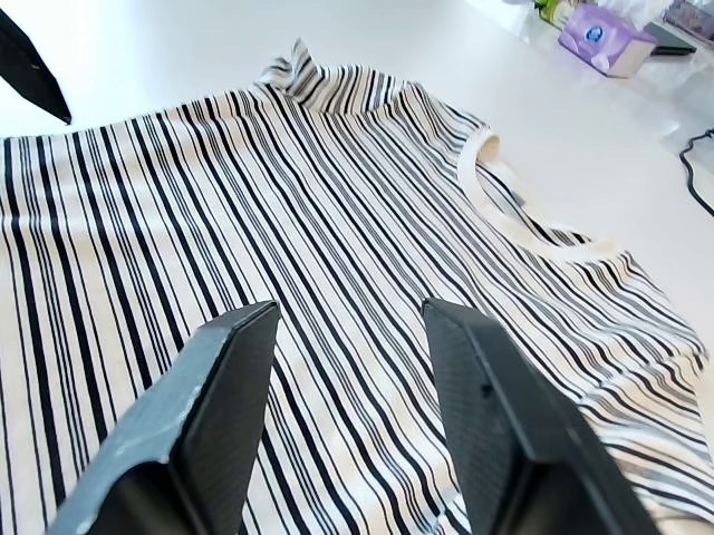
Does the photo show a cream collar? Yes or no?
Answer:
Yes
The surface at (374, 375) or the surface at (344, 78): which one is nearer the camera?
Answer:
The surface at (374, 375)
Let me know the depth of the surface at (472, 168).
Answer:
Roughly 29.5 cm
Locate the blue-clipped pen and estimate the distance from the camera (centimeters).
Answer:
There isn't a blue-clipped pen in this view.
